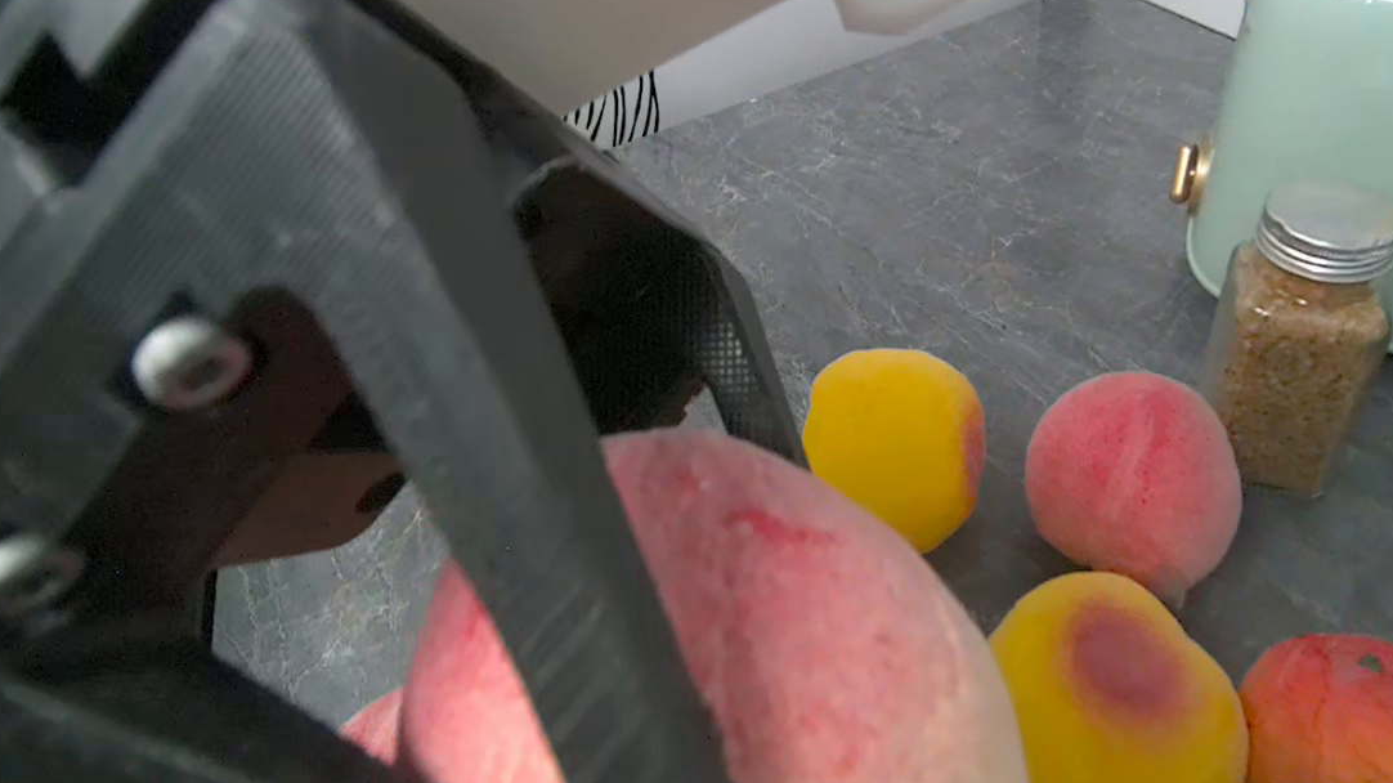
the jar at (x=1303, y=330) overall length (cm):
11
